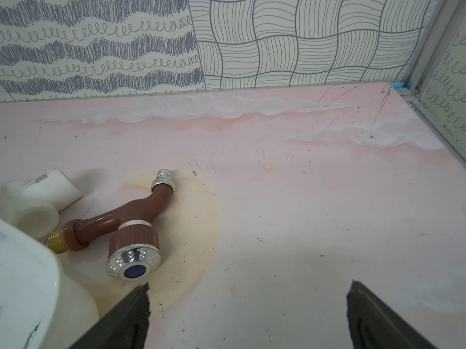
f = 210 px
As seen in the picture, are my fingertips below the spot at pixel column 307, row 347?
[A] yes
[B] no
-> [B] no
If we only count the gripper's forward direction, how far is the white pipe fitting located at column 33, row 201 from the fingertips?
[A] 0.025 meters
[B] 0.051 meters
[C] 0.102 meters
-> [C] 0.102 meters
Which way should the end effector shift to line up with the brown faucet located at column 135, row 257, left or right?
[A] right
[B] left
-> [B] left
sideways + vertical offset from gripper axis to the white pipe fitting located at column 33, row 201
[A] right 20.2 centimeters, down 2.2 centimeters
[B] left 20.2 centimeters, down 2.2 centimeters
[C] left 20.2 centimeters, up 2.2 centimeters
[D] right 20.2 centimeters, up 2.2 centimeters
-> [B] left 20.2 centimeters, down 2.2 centimeters
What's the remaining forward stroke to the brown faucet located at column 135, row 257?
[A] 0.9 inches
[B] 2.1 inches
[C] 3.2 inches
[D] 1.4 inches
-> [B] 2.1 inches
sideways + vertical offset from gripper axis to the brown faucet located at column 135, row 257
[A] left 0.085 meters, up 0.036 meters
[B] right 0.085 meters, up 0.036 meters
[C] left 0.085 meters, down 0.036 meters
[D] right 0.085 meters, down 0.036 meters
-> [C] left 0.085 meters, down 0.036 meters
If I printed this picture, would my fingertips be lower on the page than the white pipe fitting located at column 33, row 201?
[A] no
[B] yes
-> [B] yes
